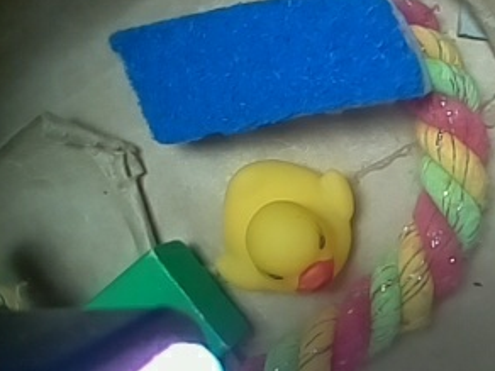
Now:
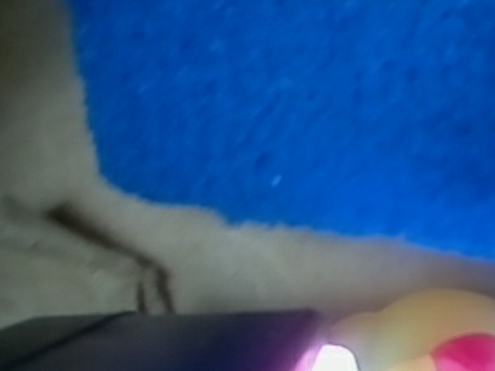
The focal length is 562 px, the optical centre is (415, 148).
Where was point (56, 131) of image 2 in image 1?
[65, 77]
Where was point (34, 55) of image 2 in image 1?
[48, 35]
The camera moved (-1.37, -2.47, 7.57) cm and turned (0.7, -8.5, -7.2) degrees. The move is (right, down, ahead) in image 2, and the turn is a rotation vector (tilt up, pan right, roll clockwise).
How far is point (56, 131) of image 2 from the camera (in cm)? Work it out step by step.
In image 1: (65, 77)
Lens distortion: too large to triangulate
Depth by eye ≈ 8.3 cm
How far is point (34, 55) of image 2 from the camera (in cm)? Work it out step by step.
In image 1: (48, 35)
Lens distortion: too large to triangulate
Depth by eye ≈ 8.1 cm
